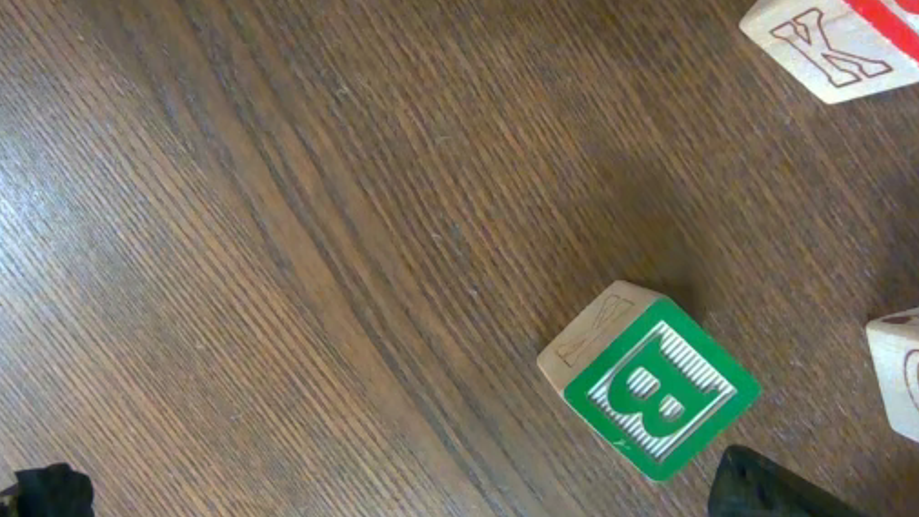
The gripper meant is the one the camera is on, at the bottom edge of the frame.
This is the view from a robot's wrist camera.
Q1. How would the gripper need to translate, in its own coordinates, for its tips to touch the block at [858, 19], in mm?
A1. right: 96; up: 69; forward: 59

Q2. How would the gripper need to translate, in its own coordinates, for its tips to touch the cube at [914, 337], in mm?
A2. right: 123; up: 2; forward: 46

